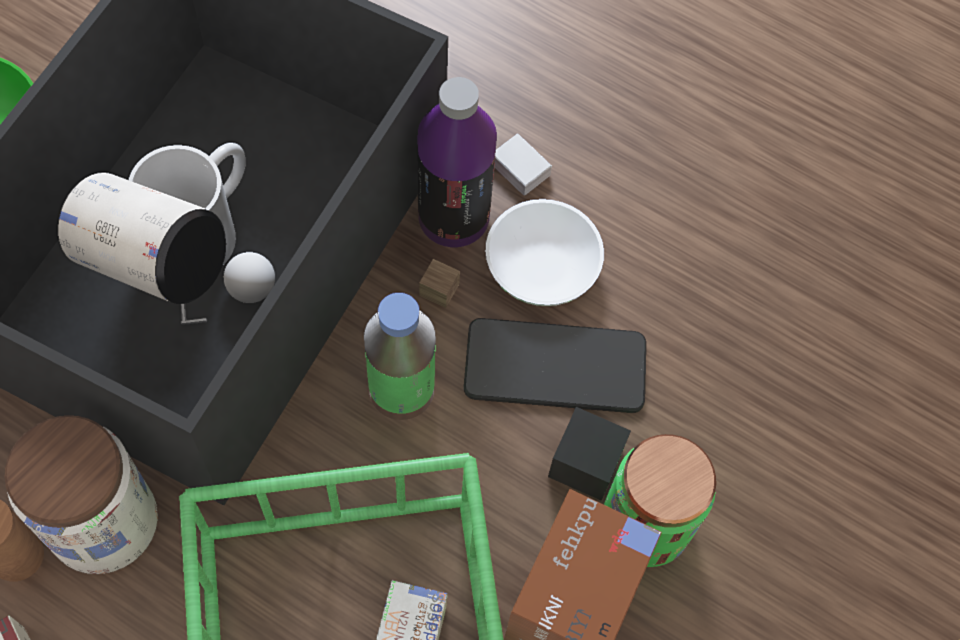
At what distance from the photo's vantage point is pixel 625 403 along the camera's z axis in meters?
1.111

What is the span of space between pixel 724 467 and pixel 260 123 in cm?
51.6

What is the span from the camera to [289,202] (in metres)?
1.185

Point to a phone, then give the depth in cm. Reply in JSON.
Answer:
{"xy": [555, 365], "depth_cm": 112.3}

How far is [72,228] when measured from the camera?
3.283 ft

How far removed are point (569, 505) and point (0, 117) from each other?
0.656 metres

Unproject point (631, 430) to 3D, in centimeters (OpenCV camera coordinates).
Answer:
(12.6, 9.2, 111.0)

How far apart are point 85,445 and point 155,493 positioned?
13.8 cm

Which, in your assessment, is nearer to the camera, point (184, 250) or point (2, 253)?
point (184, 250)

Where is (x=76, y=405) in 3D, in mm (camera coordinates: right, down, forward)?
(-308, 65, 1018)

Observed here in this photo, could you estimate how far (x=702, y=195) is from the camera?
1208 mm

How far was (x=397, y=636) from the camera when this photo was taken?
0.989m

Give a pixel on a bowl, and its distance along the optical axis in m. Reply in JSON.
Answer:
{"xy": [544, 252], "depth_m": 1.173}

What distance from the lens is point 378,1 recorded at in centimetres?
128.5

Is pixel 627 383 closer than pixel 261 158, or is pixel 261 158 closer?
pixel 627 383

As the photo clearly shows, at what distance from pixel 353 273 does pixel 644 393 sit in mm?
263

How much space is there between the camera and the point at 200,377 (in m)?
1.112

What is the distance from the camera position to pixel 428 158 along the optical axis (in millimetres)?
1060
